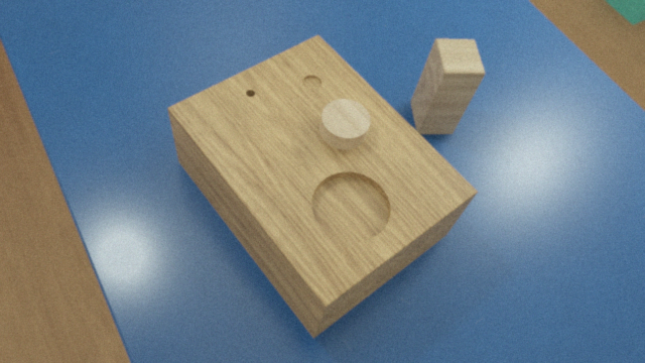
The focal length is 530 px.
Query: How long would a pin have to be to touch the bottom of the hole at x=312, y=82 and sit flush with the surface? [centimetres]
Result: 0.3cm
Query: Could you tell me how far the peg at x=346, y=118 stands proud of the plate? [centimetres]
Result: 1.4cm
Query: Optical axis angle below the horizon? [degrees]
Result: 58 deg
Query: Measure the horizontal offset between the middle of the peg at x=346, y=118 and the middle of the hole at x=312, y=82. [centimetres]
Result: 4.9cm
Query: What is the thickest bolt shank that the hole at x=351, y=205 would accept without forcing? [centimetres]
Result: 5.3cm
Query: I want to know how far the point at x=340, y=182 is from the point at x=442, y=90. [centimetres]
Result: 12.9cm
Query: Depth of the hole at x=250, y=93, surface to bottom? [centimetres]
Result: 0.7cm
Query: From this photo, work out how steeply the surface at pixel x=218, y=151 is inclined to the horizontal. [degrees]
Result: 0 deg
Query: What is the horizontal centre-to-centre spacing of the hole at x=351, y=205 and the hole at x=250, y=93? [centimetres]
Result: 11.6cm
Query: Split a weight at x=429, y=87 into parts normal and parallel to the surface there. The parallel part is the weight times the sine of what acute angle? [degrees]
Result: 90 deg
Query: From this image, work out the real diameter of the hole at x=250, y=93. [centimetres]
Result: 0.7cm
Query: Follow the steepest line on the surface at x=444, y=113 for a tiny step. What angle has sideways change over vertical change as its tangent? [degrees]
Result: 0 deg
